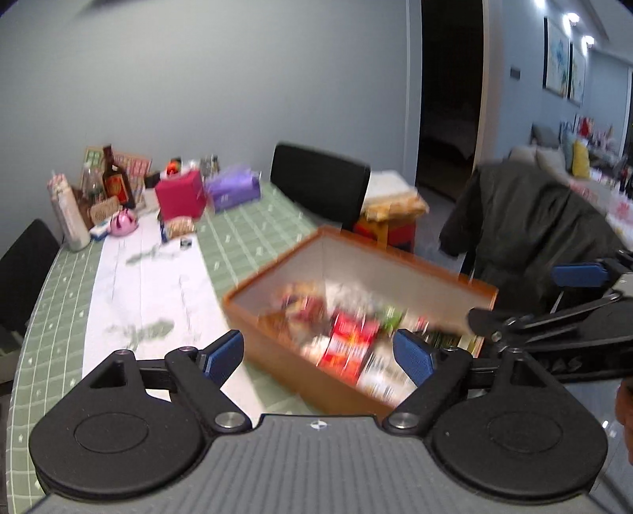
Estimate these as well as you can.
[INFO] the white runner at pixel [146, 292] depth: 54.6 cm.
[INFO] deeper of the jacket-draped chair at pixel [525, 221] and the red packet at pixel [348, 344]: The jacket-draped chair.
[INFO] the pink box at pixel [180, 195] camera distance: 73.9 cm.
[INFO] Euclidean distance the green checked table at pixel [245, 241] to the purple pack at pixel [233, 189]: 21.2 cm.
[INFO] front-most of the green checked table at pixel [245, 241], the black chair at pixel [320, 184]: The green checked table.
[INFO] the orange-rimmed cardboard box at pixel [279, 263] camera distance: 42.3 cm.
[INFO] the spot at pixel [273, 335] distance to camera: 30.8 cm.
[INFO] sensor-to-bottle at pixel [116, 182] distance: 83.1 cm.
